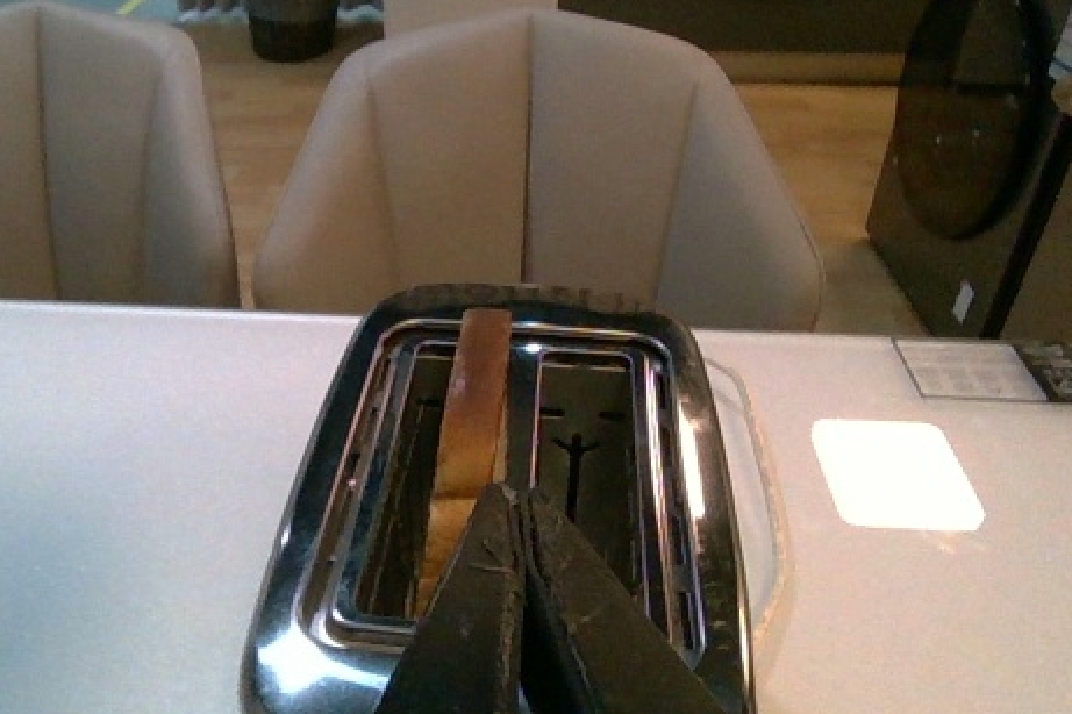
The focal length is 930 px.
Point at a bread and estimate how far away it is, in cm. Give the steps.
Location: (473, 405)
Edge pixels: (438, 458), (500, 466)
Apparent span = sqrt((500 - 438)**2 + (466 - 458)**2) = 63 px
True span ~ 2.1 cm
Distance from the camera = focal length * true span / apparent span = 930 * 2.1 / 63 = 31.0 cm
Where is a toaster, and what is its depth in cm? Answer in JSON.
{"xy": [698, 443], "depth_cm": 34.5}
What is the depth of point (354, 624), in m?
0.278
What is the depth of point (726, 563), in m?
0.296
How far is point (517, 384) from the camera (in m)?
0.380
